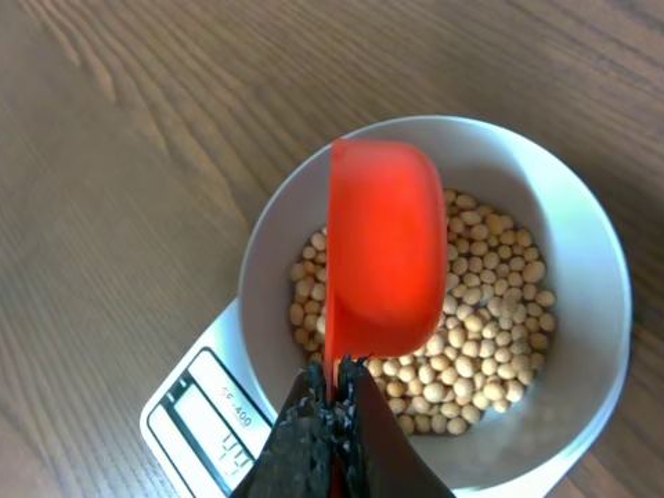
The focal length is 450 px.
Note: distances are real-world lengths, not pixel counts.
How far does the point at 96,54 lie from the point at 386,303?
14.03 inches

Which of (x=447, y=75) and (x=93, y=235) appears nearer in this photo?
(x=447, y=75)

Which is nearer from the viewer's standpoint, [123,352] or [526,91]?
[526,91]

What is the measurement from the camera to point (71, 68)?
352 mm

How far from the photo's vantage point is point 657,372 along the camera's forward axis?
0.187 m

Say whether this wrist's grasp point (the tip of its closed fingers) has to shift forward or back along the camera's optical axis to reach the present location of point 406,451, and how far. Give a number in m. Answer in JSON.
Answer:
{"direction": "back", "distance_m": 0.033}

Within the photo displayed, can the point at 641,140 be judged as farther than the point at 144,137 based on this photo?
No

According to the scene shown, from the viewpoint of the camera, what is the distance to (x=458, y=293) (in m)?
0.170

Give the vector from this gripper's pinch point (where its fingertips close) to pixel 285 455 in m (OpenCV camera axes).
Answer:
(-0.004, -0.004, -0.029)

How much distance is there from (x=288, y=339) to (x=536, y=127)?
6.53 inches

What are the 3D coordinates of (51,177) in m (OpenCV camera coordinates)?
(-0.207, -0.053, 0.324)

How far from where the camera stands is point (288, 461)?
64 mm

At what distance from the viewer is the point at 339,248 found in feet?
0.347

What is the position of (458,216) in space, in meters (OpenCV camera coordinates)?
(0.049, -0.013, 0.177)

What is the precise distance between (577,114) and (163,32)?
28.8 cm

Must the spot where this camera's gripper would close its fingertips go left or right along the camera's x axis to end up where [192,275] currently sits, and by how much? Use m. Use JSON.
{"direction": "left", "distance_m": 0.080}

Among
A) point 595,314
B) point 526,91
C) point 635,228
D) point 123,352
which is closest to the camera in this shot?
point 595,314

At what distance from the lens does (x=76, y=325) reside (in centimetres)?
27.9

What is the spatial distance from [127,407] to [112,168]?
0.162 meters

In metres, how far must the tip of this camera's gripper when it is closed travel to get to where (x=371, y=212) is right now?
0.047

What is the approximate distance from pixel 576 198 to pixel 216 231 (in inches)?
7.68

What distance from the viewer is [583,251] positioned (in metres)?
0.138

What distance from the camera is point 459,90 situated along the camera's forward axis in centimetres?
24.9

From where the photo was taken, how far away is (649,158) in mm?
211

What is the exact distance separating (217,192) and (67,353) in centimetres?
13.9

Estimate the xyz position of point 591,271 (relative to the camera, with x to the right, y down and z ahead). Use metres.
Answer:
(0.078, 0.007, 0.137)

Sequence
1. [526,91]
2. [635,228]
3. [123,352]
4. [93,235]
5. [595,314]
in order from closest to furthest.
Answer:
[595,314] → [635,228] → [526,91] → [123,352] → [93,235]
